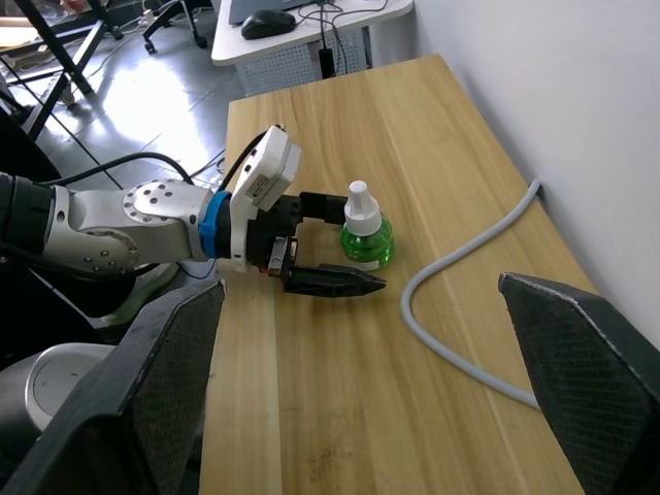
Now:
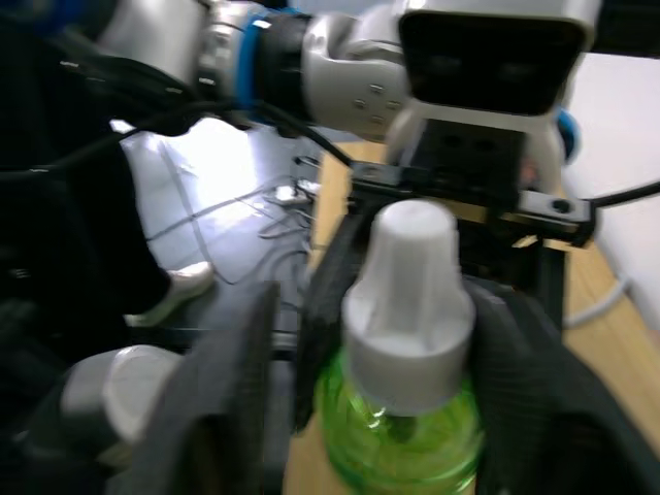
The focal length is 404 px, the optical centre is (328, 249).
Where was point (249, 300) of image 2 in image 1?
on the gripper
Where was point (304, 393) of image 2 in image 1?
moved
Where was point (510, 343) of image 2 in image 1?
on the gripper
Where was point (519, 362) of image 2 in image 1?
on the gripper
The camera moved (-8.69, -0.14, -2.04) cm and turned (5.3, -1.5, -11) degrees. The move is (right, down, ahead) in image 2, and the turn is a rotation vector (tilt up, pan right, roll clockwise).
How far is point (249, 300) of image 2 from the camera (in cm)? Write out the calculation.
In image 1: it moves with the camera, so can't triangulate
Estimated depth ≈ 8.2 cm
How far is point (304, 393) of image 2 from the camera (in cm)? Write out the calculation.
In image 1: it moved, so can't triangulate
Estimated depth ≈ 9.9 cm
